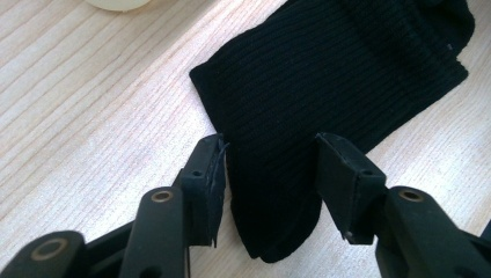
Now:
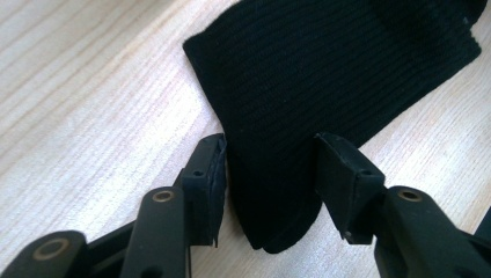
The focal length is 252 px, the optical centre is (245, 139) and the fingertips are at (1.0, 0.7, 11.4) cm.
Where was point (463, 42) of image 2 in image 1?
[448, 66]
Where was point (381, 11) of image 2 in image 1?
[368, 39]
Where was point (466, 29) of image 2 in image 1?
[451, 54]
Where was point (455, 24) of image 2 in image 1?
[440, 51]
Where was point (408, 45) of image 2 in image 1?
[394, 70]
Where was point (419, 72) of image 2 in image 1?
[407, 94]
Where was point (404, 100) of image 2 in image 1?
[395, 120]
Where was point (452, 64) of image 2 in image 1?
[438, 86]
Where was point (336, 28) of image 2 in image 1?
[329, 55]
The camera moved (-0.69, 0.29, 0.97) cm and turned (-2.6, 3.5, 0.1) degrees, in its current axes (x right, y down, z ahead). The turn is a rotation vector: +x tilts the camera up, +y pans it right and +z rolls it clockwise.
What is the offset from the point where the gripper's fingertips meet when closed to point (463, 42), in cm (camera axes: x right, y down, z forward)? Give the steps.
In image 1: (448, 66)
Lens distortion: small
Without the rotation = (448, 66) rotated by (2.6, -3.5, -0.1) degrees = (426, 57)
Shift in x = 426 - 463 = -37 px
Pixels from centre = 426 - 245 = 181 px
Depth = (focal length * move right - pixels from centre * move ahead) / shift = (252 * (-0.69) - 181 * 0.97) / (-37) = (-173.88 - 175.57) / (-37) = -349.45 / (-37) = 9.4 cm
Right of the camera = (x - centre x) * depth / focal length = (463 - 245) * 9.4 / 252 = 8.1 cm
Down from the camera = (y - centre y) * depth / focal length = (42 - 139) * 9.4 / 252 = -3.6 cm
Offset = (right, down, depth) - fingertips = (8.1, -3.6, 9.4) - (1.0, 0.7, 11.4) = (7.1, -4.3, -2.0) cm
Between the fingers? no
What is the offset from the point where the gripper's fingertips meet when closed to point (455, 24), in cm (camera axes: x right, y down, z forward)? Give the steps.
In image 1: (440, 51)
Lens distortion: small
Without the rotation = (440, 51) rotated by (2.6, -3.5, -0.1) degrees = (419, 42)
Shift in x = 419 - 455 = -36 px
Pixels from centre = 419 - 245 = 174 px
Depth = (focal length * move right - pixels from centre * move ahead) / shift = (252 * (-0.69) - 174 * 0.97) / (-36) = (-173.88 - 168.78) / (-36) = -342.66 / (-36) = 9.5 cm
Right of the camera = (x - centre x) * depth / focal length = (455 - 245) * 9.5 / 252 = 7.9 cm
Down from the camera = (y - centre y) * depth / focal length = (24 - 139) * 9.5 / 252 = -4.3 cm
Offset = (right, down, depth) - fingertips = (7.9, -4.3, 9.5) - (1.0, 0.7, 11.4) = (6.9, -5.0, -1.9) cm
Between the fingers? no
